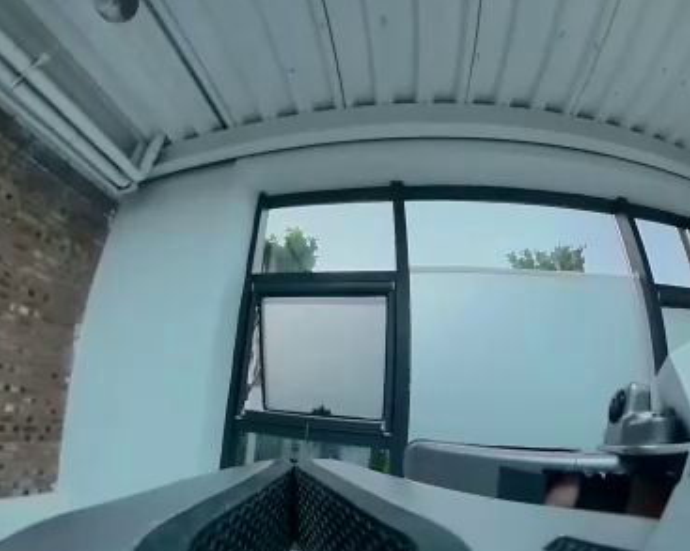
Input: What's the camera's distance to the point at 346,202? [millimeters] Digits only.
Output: 1942
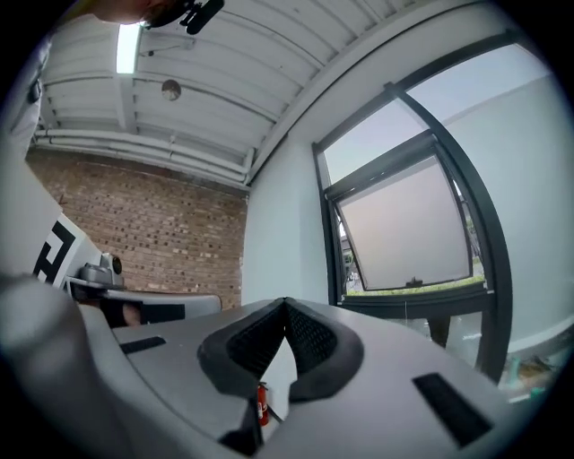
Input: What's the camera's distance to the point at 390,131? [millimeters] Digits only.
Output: 720
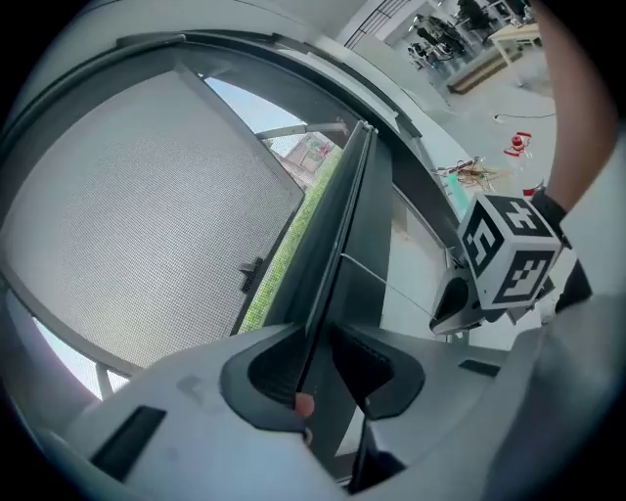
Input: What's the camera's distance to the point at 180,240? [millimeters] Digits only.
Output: 290
